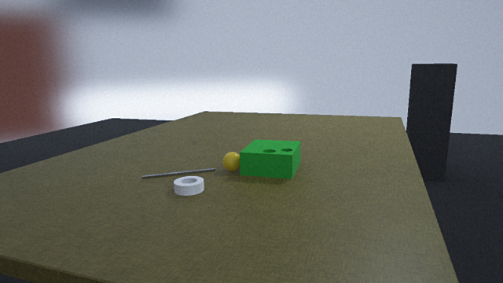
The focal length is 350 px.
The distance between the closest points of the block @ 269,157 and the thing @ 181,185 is 99 millimetres.
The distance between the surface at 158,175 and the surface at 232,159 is 163 millimetres.
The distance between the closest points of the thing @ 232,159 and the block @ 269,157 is 5 millimetres.
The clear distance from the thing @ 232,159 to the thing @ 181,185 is 91 millimetres.
